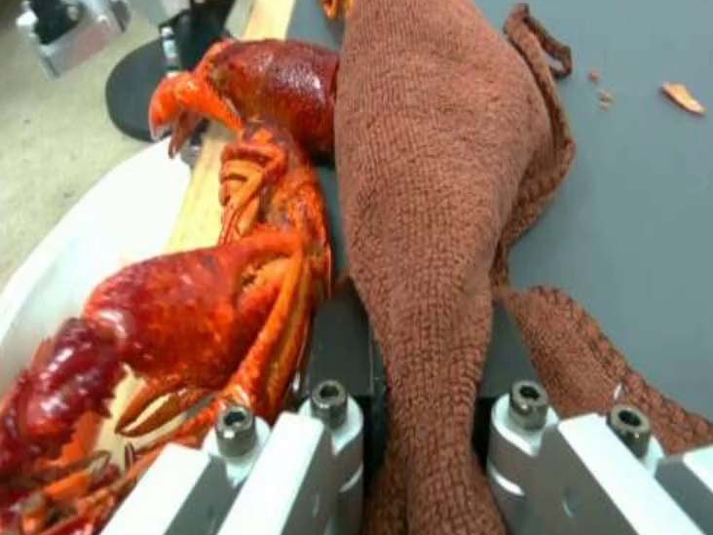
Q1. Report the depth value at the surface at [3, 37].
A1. 1.486 meters

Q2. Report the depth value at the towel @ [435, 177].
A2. 0.119 meters

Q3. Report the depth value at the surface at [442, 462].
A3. 0.091 meters

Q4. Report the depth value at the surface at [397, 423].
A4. 0.098 meters

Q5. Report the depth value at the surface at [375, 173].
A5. 0.122 meters

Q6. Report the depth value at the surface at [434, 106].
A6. 0.130 meters

